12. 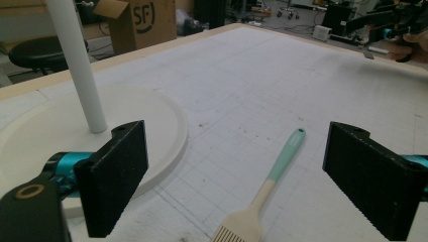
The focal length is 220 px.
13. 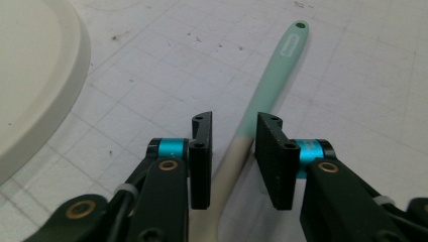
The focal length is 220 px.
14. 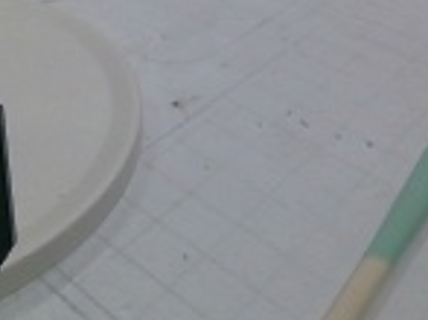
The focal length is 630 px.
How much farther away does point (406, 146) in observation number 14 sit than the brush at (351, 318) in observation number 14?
Depth difference is 7.0 cm.

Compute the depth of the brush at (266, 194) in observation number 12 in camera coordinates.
Looks like 21.1 cm.

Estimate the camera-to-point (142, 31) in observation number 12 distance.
Somewhere near 172.9 cm.

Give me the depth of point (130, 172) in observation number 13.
Somewhere near 10.4 cm.

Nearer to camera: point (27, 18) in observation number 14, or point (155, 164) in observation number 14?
That's point (155, 164) in observation number 14.

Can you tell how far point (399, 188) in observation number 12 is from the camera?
Point (399, 188) in observation number 12 sits about 6.3 cm away.

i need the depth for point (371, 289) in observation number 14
Roughly 22.2 cm from the viewpoint.

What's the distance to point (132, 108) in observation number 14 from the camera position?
Around 27.1 cm.

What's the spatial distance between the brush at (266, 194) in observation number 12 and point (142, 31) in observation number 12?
The distance is about 181.7 cm.

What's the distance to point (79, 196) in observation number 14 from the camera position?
Close to 23.1 cm.

